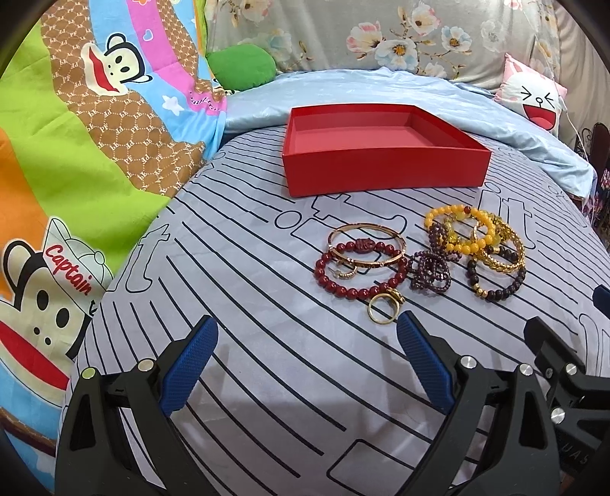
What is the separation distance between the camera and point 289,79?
837 millimetres

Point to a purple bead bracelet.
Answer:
[431,267]

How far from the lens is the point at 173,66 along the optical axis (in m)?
0.403

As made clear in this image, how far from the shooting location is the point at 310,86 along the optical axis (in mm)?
648

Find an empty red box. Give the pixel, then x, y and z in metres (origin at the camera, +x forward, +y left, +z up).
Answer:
[381, 168], at (0.218, -0.076, 0.080)

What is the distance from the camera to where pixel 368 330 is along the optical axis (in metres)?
0.136

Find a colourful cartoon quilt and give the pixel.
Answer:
(76, 153)

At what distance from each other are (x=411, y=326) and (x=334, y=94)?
23.20 inches

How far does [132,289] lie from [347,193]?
23.7 centimetres

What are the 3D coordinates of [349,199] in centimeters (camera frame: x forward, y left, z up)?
(23.0, -4.5, 4.9)

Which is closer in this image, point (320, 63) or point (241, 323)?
point (241, 323)

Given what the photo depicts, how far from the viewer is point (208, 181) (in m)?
0.300

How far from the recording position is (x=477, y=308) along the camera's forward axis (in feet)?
0.429

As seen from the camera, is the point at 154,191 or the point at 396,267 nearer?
the point at 396,267

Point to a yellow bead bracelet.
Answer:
(457, 212)

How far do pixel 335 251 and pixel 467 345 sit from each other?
0.385ft

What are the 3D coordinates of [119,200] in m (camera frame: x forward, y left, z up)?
(0.255, 0.266, 0.068)

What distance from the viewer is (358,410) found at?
0.102 meters

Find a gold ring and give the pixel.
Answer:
(389, 298)

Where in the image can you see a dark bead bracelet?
[495,294]

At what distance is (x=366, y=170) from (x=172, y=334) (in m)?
0.225

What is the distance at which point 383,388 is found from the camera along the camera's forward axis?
0.109 metres

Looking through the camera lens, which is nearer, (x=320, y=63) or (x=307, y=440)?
(x=307, y=440)
